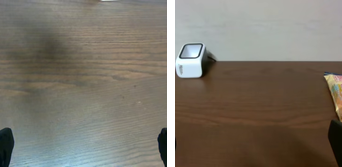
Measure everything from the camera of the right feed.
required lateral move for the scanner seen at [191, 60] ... Left.
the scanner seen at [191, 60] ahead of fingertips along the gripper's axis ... 16 in.
